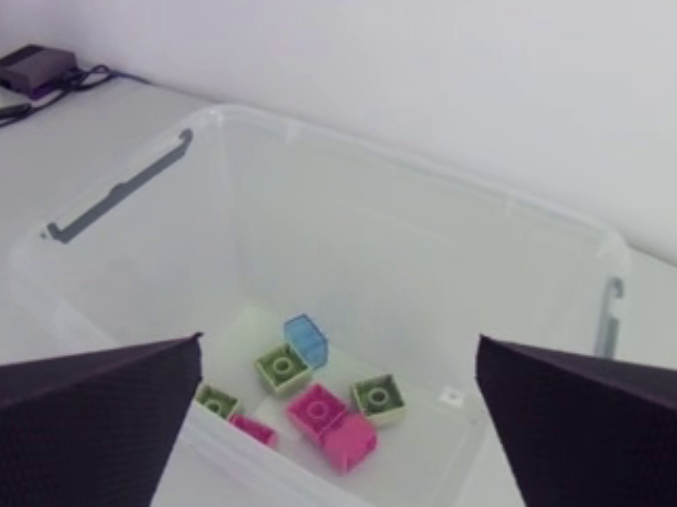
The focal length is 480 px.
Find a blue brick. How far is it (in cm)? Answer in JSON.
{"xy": [303, 333], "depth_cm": 34.9}
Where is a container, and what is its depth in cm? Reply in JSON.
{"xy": [385, 188], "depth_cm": 28.7}
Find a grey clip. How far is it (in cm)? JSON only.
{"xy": [120, 188], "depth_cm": 26.6}
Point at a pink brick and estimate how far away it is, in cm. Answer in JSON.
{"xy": [329, 421], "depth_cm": 30.9}
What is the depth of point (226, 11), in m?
0.61
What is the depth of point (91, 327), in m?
0.17
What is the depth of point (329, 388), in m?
0.35
